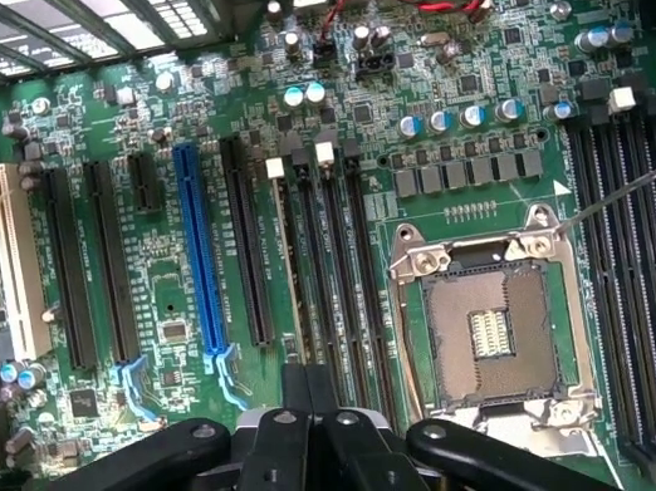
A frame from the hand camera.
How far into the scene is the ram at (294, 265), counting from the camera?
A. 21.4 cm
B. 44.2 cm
A
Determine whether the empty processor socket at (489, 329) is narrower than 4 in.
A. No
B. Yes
B
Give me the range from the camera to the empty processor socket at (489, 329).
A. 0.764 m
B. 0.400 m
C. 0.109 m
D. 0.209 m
D
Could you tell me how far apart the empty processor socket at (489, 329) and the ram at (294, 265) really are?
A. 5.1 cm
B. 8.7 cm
B
